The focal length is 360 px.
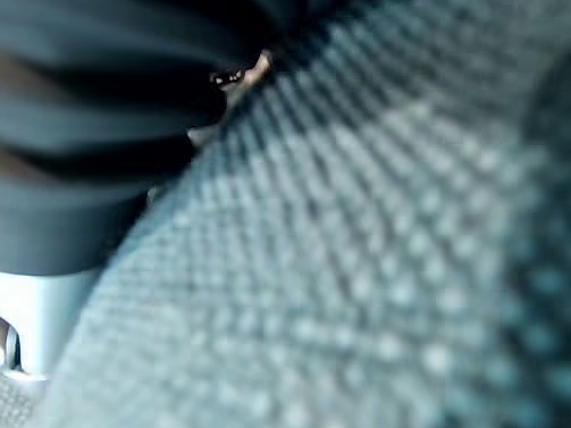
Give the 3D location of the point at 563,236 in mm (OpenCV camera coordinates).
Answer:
(30, 2, 39)

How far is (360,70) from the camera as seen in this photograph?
0.067 meters

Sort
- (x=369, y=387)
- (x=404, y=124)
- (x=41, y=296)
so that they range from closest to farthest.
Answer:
(x=369, y=387) < (x=404, y=124) < (x=41, y=296)

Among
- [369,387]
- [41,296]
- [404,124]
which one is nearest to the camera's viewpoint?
[369,387]

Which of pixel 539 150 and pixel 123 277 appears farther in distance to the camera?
pixel 123 277

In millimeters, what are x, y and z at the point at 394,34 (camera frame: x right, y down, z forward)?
(21, -34, 71)

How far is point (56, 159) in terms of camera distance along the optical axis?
7.1cm

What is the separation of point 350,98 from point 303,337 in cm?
4.0

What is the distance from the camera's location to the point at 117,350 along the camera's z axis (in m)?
0.073

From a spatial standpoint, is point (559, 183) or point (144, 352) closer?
point (559, 183)

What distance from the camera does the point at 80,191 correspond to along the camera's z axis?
0.242 ft

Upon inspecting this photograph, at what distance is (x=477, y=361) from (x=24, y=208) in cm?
8.8

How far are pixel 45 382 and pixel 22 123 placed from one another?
122mm

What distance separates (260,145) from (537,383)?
2.06 inches

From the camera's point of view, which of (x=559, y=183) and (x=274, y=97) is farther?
(x=274, y=97)

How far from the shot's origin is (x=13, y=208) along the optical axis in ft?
0.254

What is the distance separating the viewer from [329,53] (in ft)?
0.249

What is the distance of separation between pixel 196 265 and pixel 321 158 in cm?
3.4

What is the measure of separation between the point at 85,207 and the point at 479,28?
0.087m

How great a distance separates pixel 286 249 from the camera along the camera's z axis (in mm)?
63

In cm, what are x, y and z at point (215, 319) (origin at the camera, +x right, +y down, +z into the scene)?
(-1.3, 2.0, 6.6)

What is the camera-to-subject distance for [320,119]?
0.208ft

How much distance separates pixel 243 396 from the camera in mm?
54
